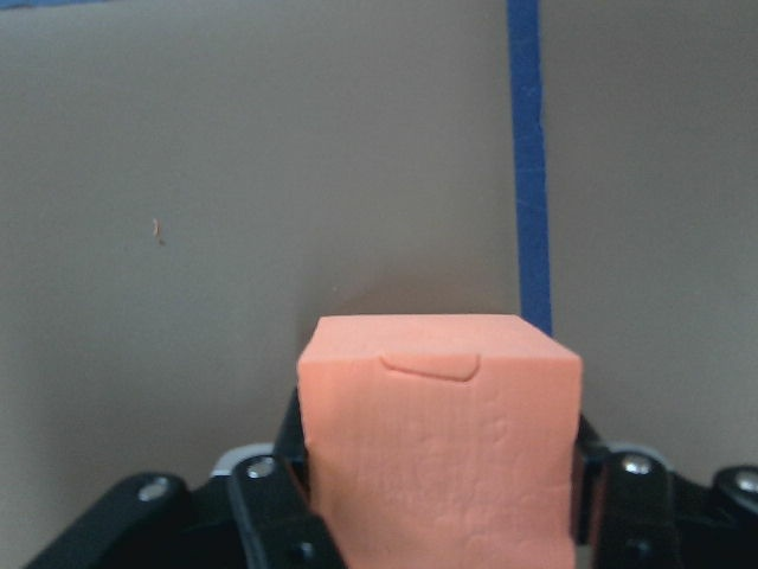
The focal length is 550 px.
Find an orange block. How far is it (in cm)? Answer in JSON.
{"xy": [441, 420], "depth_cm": 11.9}
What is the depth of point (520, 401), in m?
0.12
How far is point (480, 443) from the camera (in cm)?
12.0
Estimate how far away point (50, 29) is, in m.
0.16
